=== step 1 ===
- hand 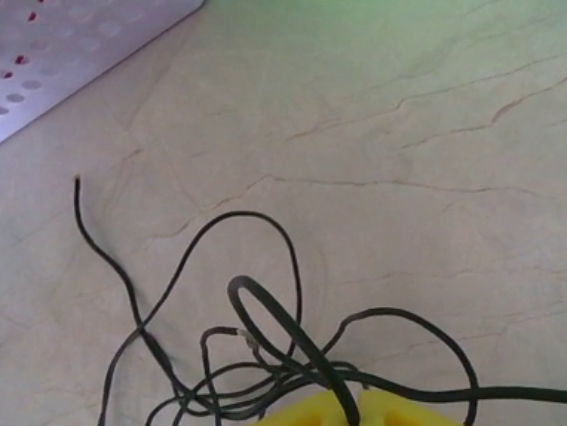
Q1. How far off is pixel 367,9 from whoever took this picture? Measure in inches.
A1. 8.4

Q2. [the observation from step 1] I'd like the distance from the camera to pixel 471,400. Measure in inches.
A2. 6.3

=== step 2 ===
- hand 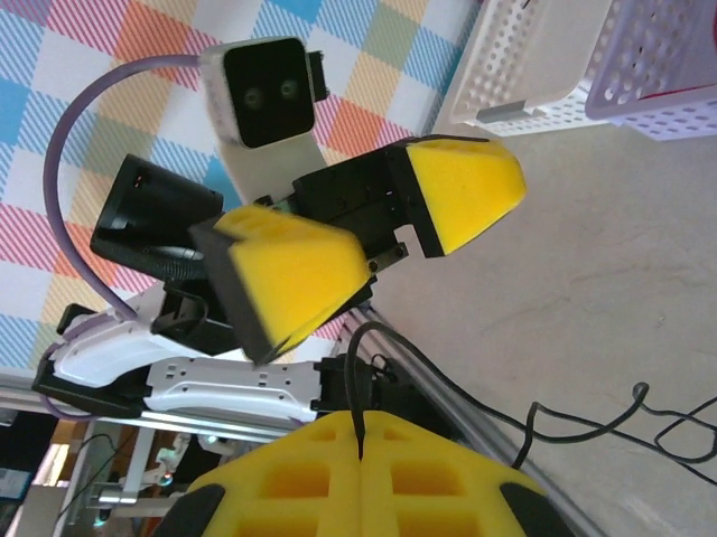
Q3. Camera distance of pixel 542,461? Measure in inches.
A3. 15.7

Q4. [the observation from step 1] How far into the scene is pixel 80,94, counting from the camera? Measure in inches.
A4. 12.7

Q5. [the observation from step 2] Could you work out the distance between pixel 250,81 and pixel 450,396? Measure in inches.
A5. 17.9

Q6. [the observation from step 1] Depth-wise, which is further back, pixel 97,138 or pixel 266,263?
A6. pixel 97,138

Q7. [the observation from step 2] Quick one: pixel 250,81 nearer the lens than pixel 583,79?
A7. Yep

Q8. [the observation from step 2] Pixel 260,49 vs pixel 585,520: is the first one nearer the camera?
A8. Yep

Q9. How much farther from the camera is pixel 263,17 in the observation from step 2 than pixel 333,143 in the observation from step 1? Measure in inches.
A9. 19.2

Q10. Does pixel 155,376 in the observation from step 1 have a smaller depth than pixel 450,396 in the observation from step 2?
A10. Yep

